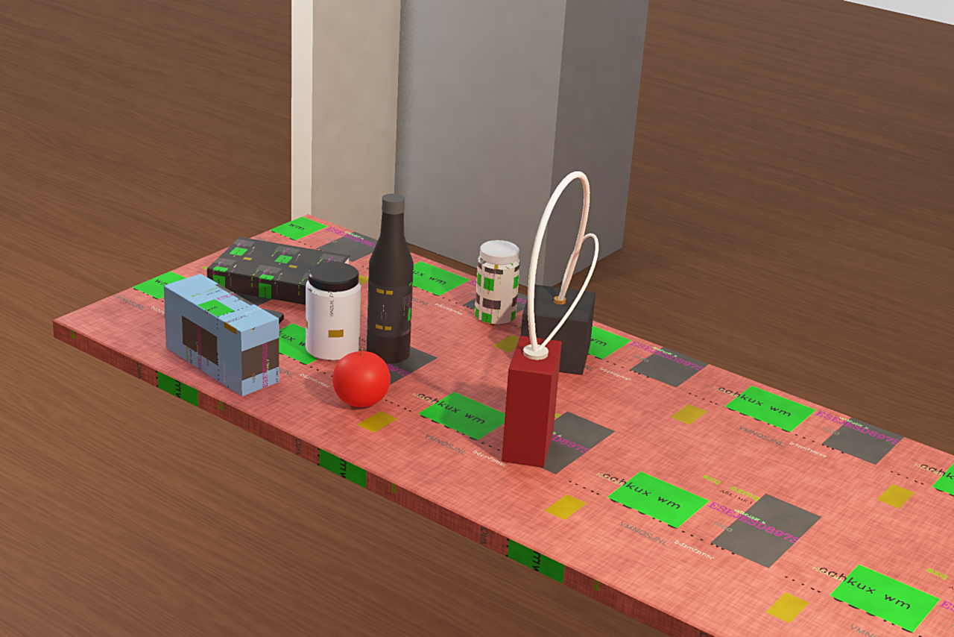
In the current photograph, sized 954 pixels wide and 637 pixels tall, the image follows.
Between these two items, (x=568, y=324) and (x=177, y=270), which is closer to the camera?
(x=568, y=324)

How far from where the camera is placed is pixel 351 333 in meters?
2.09

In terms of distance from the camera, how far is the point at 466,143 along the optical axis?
3734mm

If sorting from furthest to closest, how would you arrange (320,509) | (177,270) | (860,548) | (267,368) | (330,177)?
1. (330,177)
2. (320,509)
3. (177,270)
4. (267,368)
5. (860,548)

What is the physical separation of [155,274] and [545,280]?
3.089 ft

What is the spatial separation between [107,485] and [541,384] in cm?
133.6

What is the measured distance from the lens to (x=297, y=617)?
8.487 ft

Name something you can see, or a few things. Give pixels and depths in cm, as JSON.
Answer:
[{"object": "box", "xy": [222, 334], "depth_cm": 199.5}, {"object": "jar", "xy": [497, 283], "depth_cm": 218.7}]

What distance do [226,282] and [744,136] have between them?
2.88m

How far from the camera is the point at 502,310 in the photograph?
7.244 feet

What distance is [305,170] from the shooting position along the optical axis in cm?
365.1

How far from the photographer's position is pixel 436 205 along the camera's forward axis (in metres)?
3.86

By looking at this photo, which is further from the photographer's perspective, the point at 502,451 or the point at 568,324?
the point at 568,324

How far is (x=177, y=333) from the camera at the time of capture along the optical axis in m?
2.08

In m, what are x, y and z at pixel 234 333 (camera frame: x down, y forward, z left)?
(0.019, 1.974, 0.310)

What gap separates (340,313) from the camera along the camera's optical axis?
2.06 meters

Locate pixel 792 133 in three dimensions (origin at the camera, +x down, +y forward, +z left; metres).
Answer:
(-0.582, 4.881, -0.996)

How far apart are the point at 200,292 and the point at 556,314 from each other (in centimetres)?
47.6
